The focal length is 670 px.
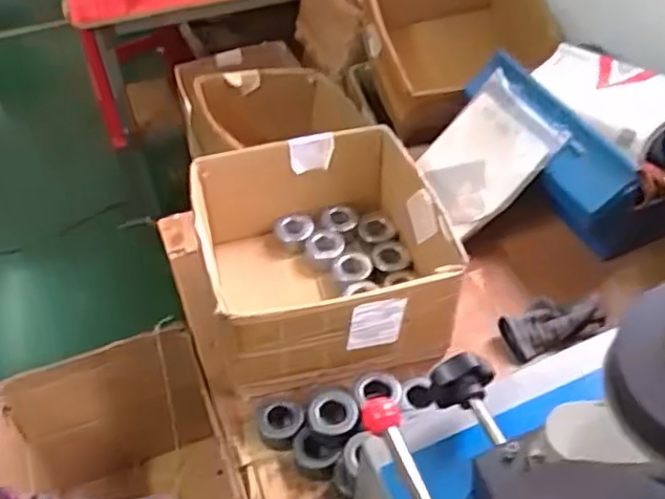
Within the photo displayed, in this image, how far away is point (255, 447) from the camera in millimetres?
869

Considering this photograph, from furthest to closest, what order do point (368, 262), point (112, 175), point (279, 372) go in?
point (112, 175) → point (368, 262) → point (279, 372)

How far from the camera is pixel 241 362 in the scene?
0.848 meters

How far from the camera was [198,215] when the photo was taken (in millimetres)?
921

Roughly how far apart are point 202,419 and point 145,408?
6.59 inches

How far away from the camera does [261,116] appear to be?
1.492 metres

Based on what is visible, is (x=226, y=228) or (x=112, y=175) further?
(x=112, y=175)

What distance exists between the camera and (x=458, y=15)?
1487 millimetres

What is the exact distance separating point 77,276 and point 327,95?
1.053 m

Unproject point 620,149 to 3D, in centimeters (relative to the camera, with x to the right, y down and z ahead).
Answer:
(41.1, -14.2, 96.9)

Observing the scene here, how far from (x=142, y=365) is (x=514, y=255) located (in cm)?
63.1

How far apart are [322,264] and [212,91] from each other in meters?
0.596

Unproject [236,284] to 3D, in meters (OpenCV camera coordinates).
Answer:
(-0.153, 0.057, 1.069)

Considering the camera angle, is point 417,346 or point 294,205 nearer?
point 417,346

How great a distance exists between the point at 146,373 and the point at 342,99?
2.522 feet

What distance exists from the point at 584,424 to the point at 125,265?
170.3cm

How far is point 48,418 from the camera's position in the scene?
1.010m

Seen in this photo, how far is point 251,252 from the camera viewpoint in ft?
3.594

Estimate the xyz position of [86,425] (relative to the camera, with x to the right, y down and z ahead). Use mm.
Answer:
(-387, 278, 1047)

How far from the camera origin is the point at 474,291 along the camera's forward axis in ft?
3.379

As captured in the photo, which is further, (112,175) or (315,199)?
(112,175)

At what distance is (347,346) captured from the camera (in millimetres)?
871

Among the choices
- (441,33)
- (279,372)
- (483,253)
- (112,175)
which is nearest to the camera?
(279,372)
